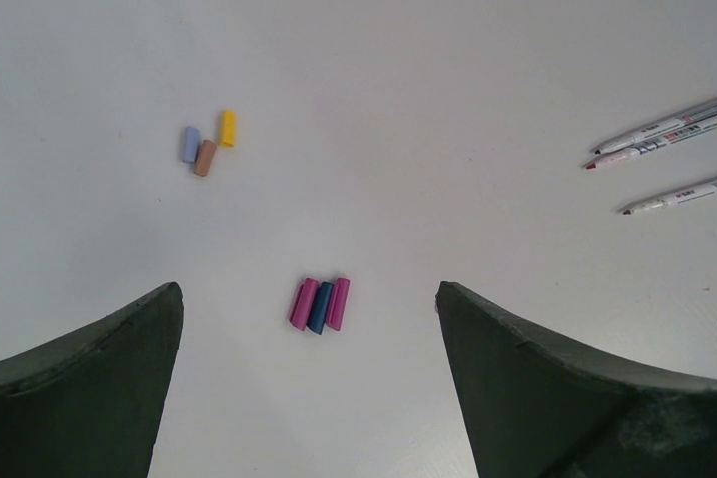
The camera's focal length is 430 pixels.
How far ahead along the tool axis is the white pen seen at 623,157 from the TCP (inches)? Round it. 8 inches.
The white pen seen at 623,157, relative to the gripper: left side or right side? Right.
